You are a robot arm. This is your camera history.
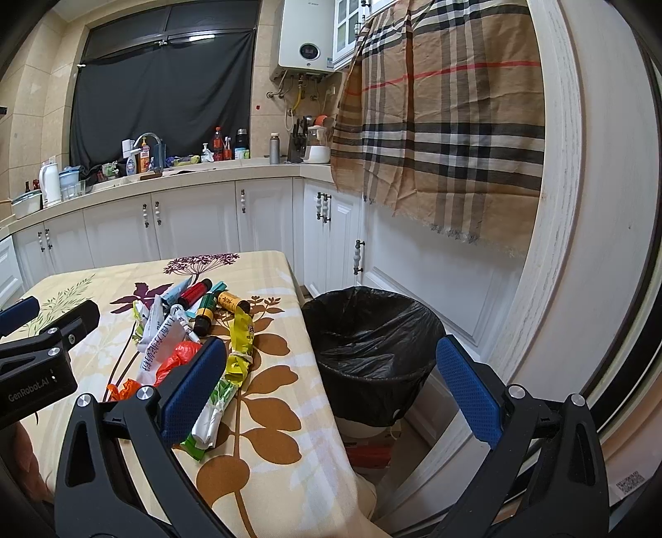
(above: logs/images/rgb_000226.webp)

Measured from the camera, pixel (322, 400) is 0.21 metres away.
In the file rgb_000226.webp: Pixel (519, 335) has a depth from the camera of 0.16 metres.
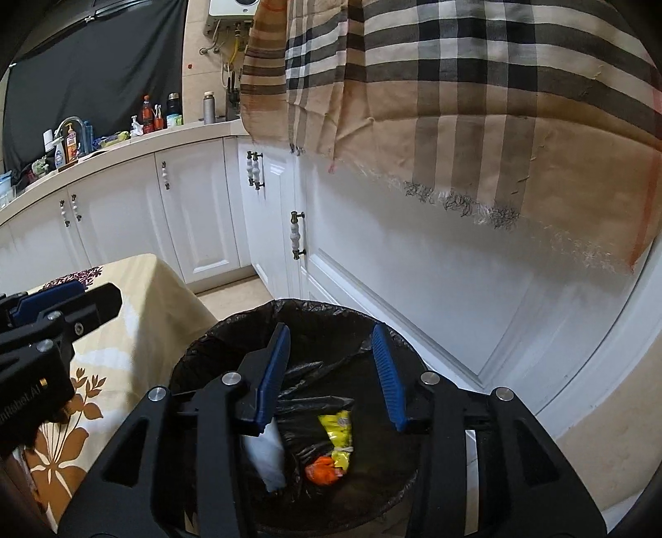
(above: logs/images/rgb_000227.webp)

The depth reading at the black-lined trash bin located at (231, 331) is 0.29 metres.
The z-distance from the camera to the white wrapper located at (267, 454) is 0.23 metres.
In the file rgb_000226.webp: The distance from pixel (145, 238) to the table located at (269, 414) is 1.24 metres.
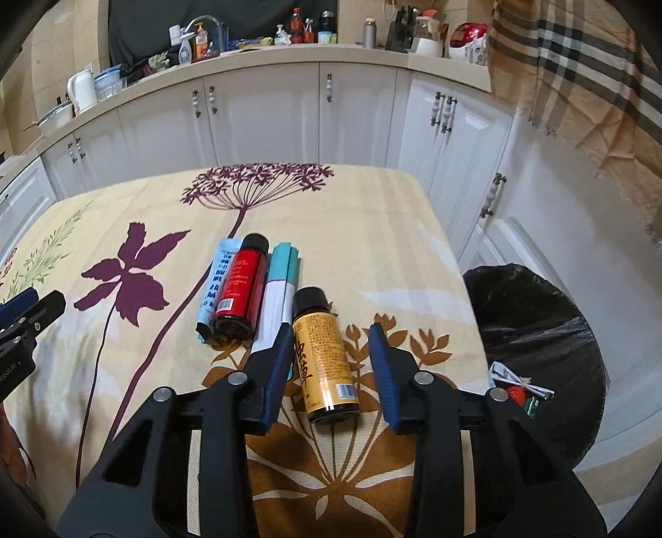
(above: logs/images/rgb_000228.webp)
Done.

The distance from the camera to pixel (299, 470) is 0.09 metres.
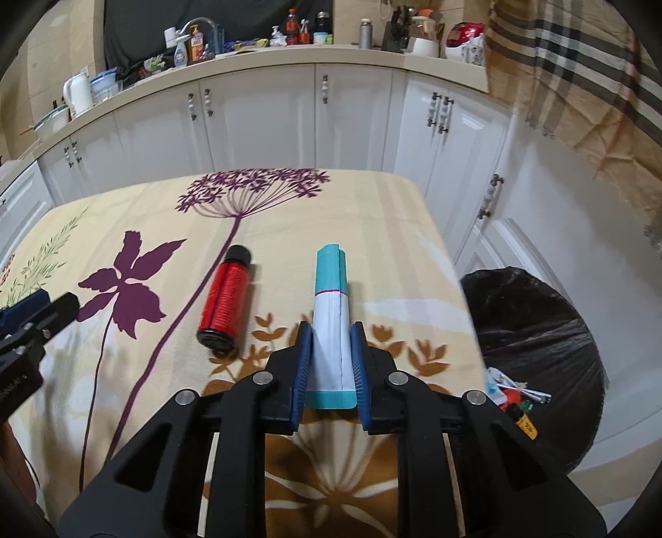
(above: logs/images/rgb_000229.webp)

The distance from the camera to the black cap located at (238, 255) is 0.16 metres.
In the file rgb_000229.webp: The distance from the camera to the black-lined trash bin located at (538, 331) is 0.27 metres.
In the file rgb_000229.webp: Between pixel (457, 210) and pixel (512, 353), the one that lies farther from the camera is pixel (457, 210).
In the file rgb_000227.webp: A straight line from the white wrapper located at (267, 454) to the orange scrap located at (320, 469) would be 0.07 metres long.
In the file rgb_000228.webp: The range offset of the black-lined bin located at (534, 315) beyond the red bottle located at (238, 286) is 0.14 metres.
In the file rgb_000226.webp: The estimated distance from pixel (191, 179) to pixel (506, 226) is 1.21 metres.
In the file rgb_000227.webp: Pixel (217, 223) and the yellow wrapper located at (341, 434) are 1.02 metres apart.
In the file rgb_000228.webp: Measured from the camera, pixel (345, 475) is 0.09 metres away.
